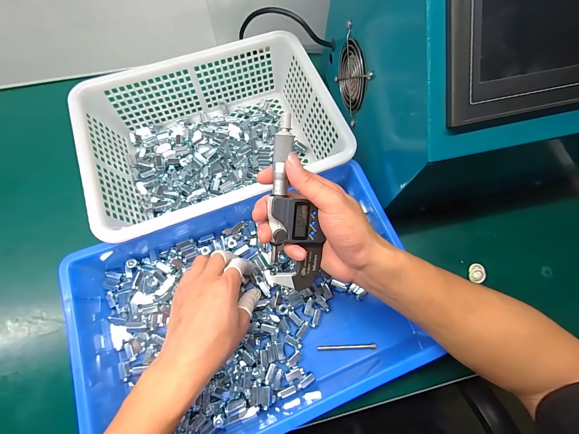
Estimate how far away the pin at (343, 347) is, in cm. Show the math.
Endpoints: (316, 348), (376, 346)
True span ≈ 7.3 cm
Apparent span = sqrt((376 - 316)^2 + (348 - 346)^2) = 60 px
Focal length ≈ 270 px
Depth = focal length * true span / apparent span = 270 * 7.3 / 60 = 32.9 cm
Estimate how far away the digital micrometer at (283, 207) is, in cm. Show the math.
Endpoints: (290, 114), (285, 287)
True span ≈ 16.1 cm
Apparent span = sqrt((290 - 285)^2 + (287 - 114)^2) = 173 px
Depth = focal length * true span / apparent span = 270 * 16.1 / 173 = 25.1 cm
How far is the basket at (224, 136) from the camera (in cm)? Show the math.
Endpoints: (79, 170), (326, 87)
True span ≈ 36.3 cm
Apparent span = sqrt((326 - 79)^2 + (170 - 87)^2) = 261 px
Depth = focal length * true span / apparent span = 270 * 36.3 / 261 = 37.6 cm
